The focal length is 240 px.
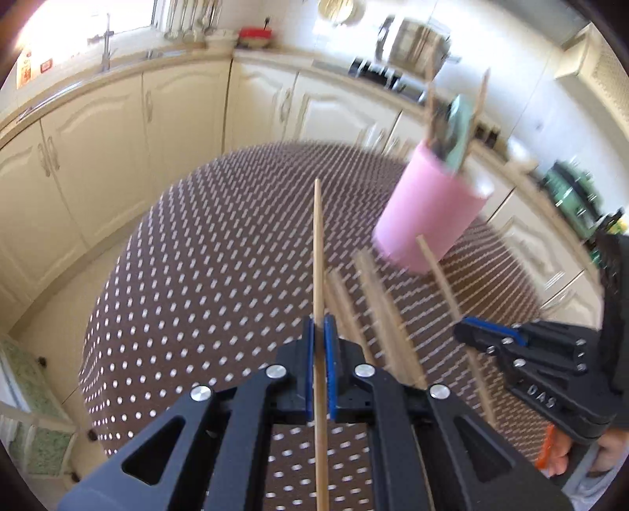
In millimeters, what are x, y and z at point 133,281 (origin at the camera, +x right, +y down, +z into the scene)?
(-148, 15, 154)

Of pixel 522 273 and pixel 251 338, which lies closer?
pixel 251 338

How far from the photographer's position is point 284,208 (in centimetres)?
24.5

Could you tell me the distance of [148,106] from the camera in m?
0.602

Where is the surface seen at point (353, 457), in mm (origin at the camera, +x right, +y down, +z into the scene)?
(24, 128, 120)

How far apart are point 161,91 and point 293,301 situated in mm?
990

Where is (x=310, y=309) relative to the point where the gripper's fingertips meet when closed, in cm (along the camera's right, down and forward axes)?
(-0.4, 0.1, 5.2)

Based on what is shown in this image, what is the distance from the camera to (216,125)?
972mm

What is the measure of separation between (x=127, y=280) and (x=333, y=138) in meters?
0.785

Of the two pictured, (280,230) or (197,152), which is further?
(197,152)

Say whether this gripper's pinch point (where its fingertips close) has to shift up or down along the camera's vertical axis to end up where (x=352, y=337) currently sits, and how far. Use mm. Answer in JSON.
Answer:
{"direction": "down", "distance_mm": 22}

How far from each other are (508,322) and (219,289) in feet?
1.065

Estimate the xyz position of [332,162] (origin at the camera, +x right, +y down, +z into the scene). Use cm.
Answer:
(2.4, -14.7, 33.2)

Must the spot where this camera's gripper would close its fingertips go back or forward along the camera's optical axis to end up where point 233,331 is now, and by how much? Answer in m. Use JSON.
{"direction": "forward", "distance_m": 0.026}

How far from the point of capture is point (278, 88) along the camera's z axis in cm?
74.1

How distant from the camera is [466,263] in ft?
0.883

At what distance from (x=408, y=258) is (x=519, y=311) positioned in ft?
0.697

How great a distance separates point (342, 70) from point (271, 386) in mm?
927

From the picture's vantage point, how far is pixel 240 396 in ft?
0.210

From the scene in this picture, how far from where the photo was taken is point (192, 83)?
0.691 m

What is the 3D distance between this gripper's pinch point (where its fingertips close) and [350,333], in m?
0.057

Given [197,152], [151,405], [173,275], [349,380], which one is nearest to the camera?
[349,380]

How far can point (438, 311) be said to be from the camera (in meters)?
0.210

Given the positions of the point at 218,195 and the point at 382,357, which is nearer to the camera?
the point at 382,357

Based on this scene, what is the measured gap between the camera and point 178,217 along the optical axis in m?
0.204

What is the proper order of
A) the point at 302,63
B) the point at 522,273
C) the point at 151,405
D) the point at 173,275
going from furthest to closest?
the point at 302,63
the point at 522,273
the point at 173,275
the point at 151,405

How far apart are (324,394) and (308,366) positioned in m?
0.032
